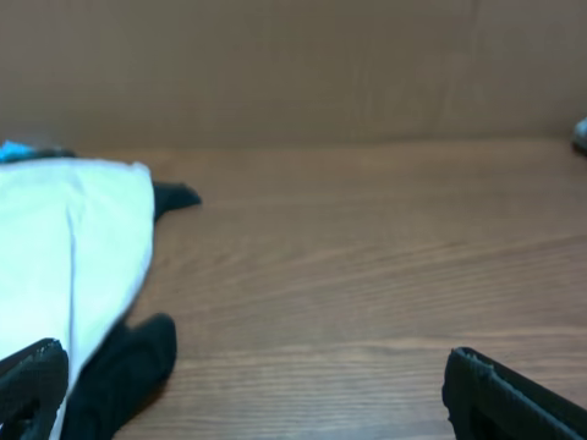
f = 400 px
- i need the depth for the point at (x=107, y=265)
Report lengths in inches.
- Roughly 13.9 inches.
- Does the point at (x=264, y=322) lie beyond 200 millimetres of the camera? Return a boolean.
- True
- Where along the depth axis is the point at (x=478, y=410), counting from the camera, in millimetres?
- 85 millimetres from the camera.
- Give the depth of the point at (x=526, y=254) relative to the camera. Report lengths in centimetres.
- Estimated at 46.5 centimetres.
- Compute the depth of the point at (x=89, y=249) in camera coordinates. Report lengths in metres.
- It's about 0.363 metres away.
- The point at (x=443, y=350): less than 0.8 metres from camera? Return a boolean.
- True
